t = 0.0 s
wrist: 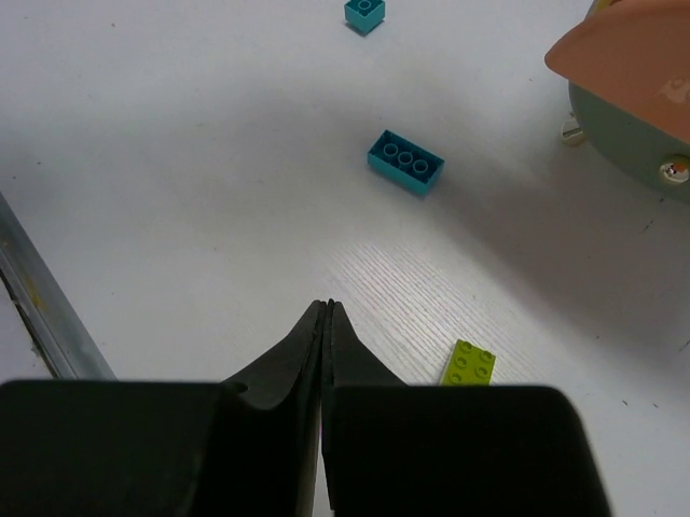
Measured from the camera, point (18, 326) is 0.376 meters away.
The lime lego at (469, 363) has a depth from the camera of 0.312 meters.
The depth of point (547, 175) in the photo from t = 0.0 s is 0.388 meters.
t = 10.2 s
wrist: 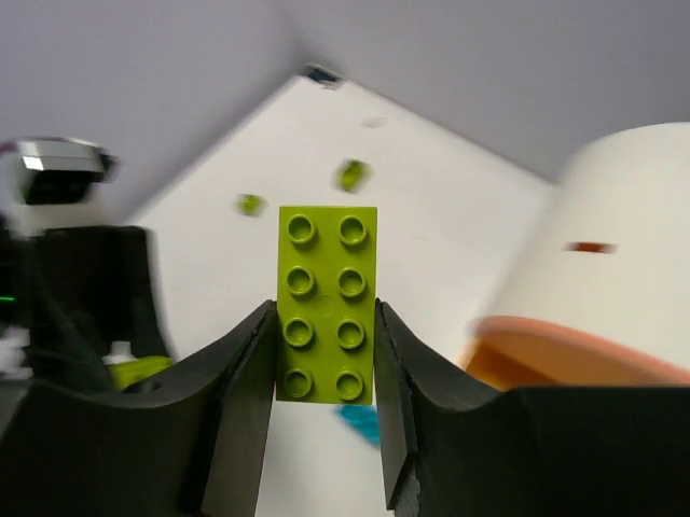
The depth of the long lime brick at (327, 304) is 0.134 meters.
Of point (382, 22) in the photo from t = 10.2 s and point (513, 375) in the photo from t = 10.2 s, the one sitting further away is point (382, 22) in the photo from t = 10.2 s.
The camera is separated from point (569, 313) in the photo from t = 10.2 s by 0.231 meters.
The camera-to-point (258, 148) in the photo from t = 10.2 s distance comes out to 0.830 meters.
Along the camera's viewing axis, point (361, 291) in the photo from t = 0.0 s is 0.366 meters out.
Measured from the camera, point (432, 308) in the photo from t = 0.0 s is 0.356 meters away.
